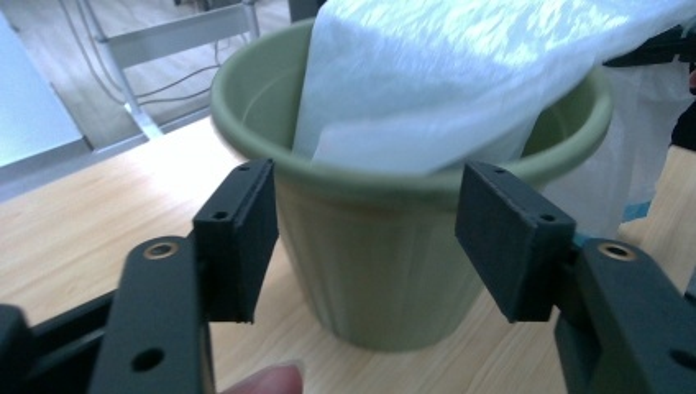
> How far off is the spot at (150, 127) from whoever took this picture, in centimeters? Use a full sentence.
Relative to the camera, the spot at (150, 127) sits at a depth of 169.0cm.
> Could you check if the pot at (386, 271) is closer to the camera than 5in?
no
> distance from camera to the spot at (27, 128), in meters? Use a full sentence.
The distance between the lens and the spot at (27, 128) is 1.415m.
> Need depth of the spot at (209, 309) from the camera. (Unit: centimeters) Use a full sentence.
The distance from the camera to the spot at (209, 309) is 8.1cm.
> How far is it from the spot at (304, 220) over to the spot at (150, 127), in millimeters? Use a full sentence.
A string stretched from the spot at (304, 220) to the spot at (150, 127) would measure 1797mm.
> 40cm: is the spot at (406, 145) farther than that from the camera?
no
